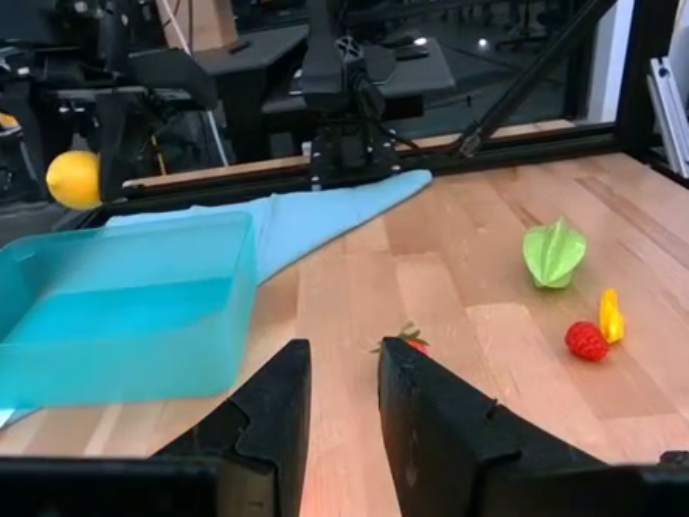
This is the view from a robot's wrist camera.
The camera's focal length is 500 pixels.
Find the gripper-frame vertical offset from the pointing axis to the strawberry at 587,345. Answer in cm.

Down 10.2cm

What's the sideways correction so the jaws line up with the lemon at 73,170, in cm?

Left 17.2cm

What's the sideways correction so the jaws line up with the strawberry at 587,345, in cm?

Right 17.9cm

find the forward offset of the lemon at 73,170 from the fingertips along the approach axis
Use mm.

261mm

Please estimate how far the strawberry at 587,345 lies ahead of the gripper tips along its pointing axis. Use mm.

199mm

